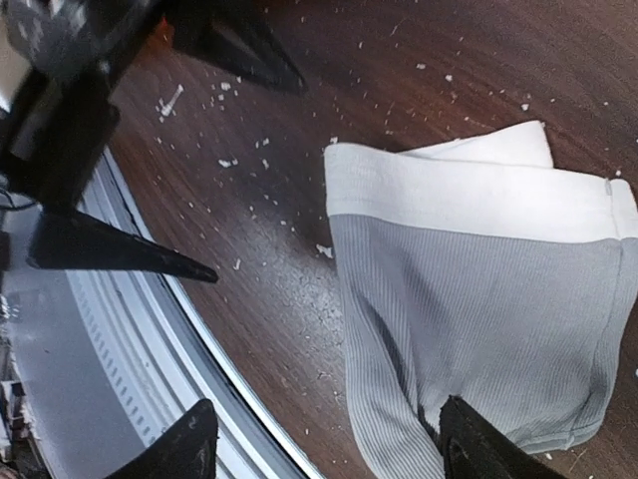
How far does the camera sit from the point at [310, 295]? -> Looks like 197 mm.
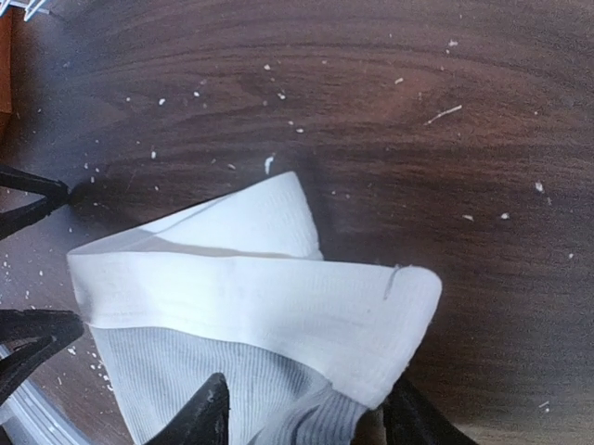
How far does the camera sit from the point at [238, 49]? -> Looks like 117 mm.
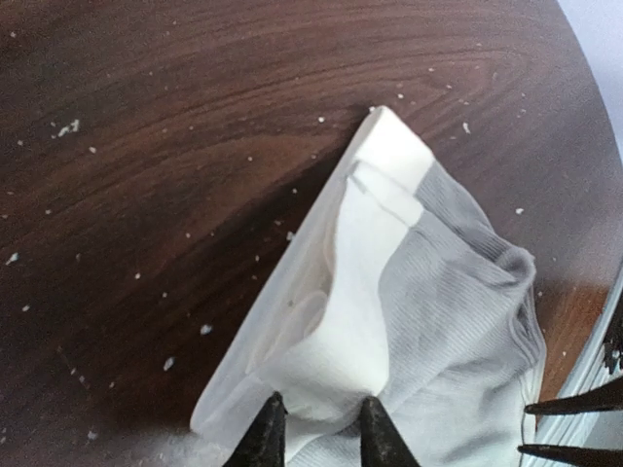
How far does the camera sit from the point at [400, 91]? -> Looks like 150 mm.
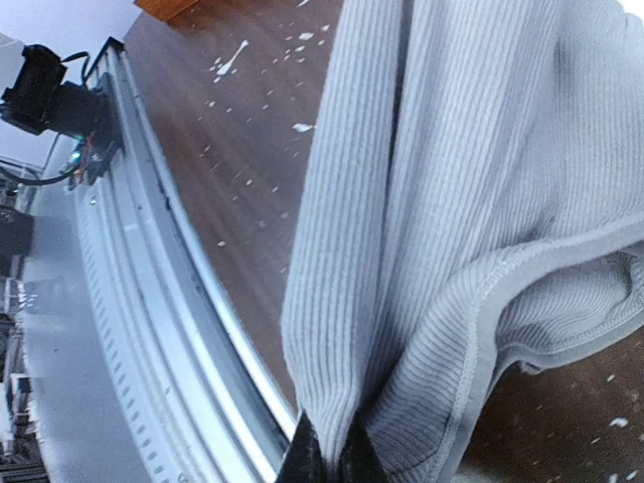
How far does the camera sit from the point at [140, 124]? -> Looks like 281 mm.
